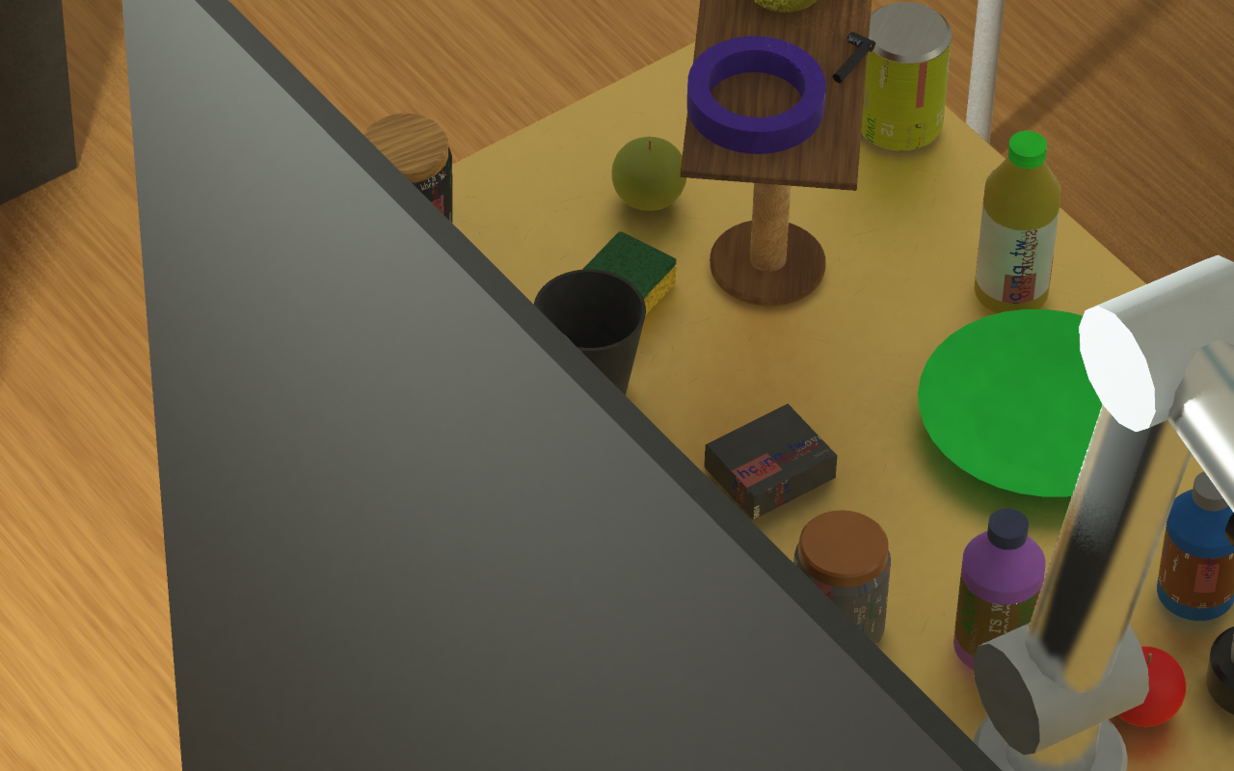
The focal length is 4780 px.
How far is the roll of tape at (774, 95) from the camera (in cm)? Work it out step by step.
Physical size ≈ 10.6 cm
Edge pixels: (687, 95), (824, 95)
Size in pixels = 824 - 687 = 137 px
Distance = focal length * physical size / size in pixels = 4780 * 10.6 / 137 = 369.8 cm
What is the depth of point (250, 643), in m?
4.041
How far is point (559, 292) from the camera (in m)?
3.802
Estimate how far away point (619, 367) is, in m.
3.774
